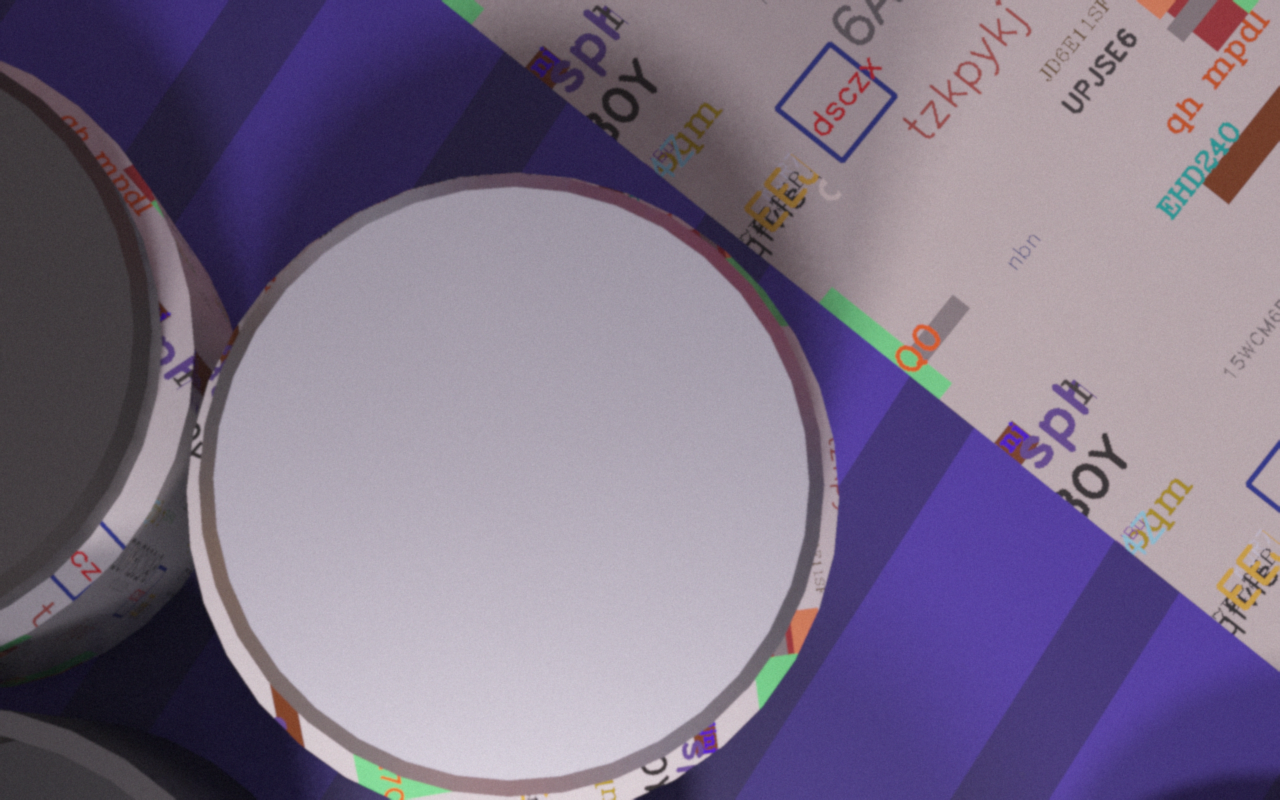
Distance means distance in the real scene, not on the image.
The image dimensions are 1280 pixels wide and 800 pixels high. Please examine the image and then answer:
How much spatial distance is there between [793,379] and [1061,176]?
13.0 cm

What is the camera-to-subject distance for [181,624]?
514 mm

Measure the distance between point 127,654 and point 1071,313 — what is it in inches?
6.02

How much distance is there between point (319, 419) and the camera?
40.6 centimetres

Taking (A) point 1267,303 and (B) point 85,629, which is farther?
(A) point 1267,303

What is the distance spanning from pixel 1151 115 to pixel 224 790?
176mm

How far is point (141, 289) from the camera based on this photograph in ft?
1.378

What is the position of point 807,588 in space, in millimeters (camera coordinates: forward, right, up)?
(423, 21, -23)

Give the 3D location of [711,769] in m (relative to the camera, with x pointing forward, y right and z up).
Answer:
(0.514, 0.011, -0.056)

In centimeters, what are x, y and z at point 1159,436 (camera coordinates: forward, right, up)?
(52.1, 8.0, -0.6)

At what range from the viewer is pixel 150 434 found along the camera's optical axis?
433 mm

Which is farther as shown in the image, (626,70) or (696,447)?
(626,70)

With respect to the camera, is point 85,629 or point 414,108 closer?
point 85,629

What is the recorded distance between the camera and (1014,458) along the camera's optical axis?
0.520 m

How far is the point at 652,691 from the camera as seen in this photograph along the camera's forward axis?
0.403m

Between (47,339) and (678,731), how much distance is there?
0.091 m

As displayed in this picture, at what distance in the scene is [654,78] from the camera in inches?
20.67

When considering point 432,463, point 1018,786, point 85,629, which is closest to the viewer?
point 432,463

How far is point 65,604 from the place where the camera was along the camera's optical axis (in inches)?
17.08

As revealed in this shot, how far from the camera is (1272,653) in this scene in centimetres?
51.8

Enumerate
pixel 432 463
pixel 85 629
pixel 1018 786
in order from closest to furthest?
pixel 432 463, pixel 85 629, pixel 1018 786

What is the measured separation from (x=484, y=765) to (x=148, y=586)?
9.4 cm

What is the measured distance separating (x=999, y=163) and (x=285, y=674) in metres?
0.171
